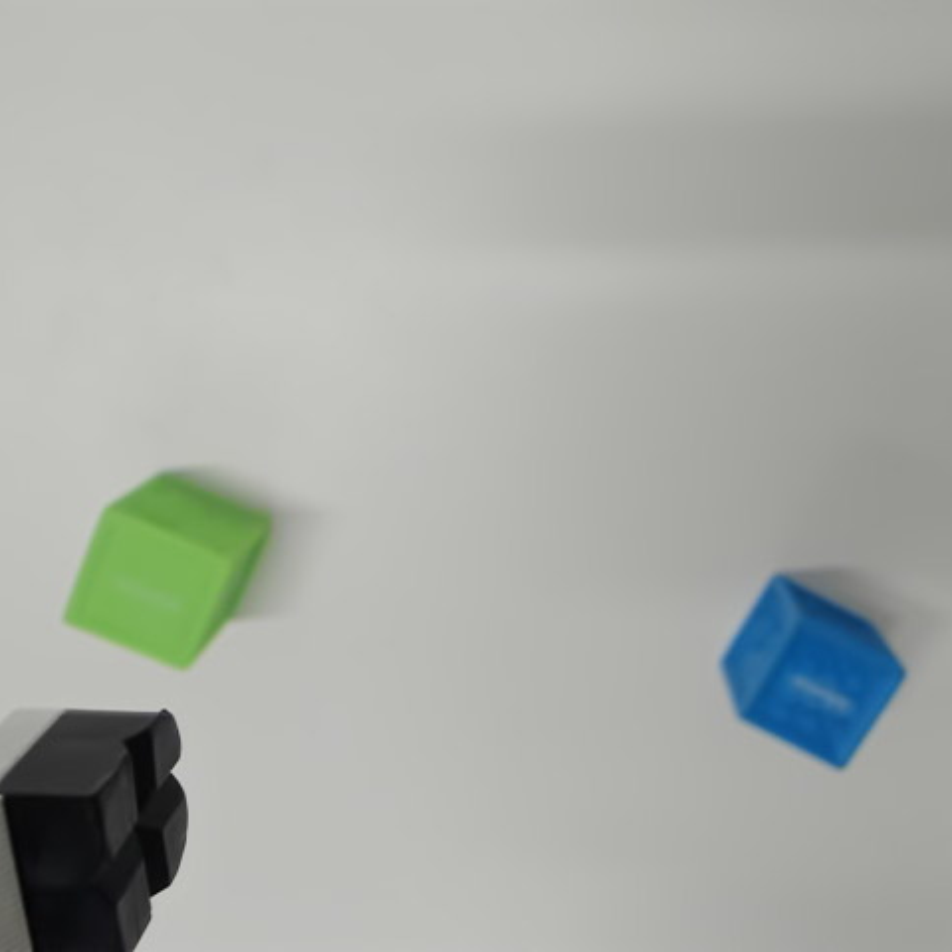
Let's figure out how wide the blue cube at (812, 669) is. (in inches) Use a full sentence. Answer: Measured across, the blue cube at (812, 669) comes to 2.9in.
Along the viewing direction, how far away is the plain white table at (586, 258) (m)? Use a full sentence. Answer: In camera coordinates, the plain white table at (586, 258) has a depth of 0.430m.
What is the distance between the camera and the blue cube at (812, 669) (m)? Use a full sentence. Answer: The z-distance from the camera to the blue cube at (812, 669) is 0.425m.
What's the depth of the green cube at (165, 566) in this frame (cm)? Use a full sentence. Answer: From the viewpoint of this photo, the green cube at (165, 566) is 40.2cm away.
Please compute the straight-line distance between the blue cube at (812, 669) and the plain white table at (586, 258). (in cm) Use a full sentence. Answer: From the blue cube at (812, 669) to the plain white table at (586, 258) it is 19.9cm.
